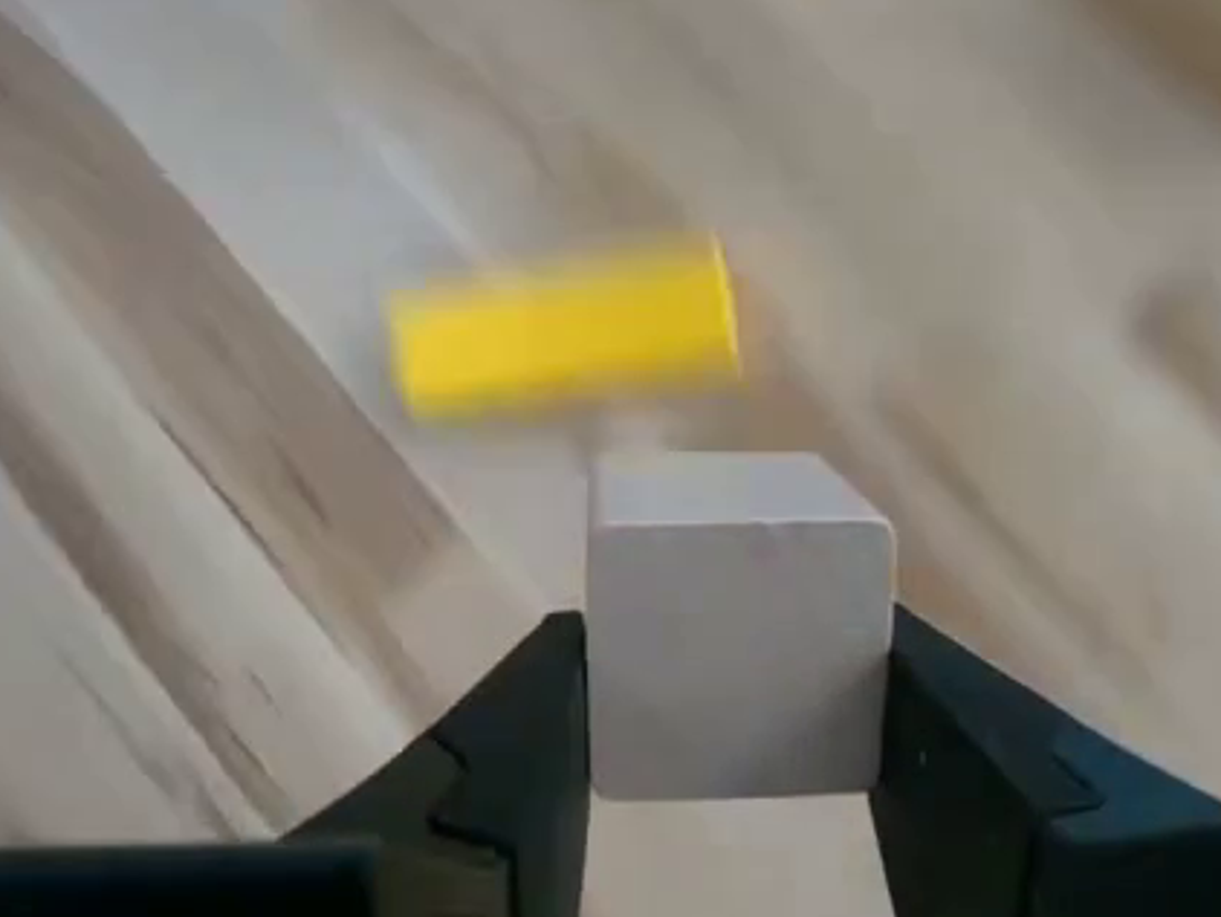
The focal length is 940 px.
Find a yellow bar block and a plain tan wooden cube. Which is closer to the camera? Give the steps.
Yellow bar block: at (588, 328), depth ≈ 20.4 cm
Plain tan wooden cube: at (742, 545), depth ≈ 8.7 cm
Comparison: 8.7 < 20.4
Closer: plain tan wooden cube
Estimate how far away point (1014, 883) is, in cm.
6.3
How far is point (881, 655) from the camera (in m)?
0.090
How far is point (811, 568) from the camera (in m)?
0.088
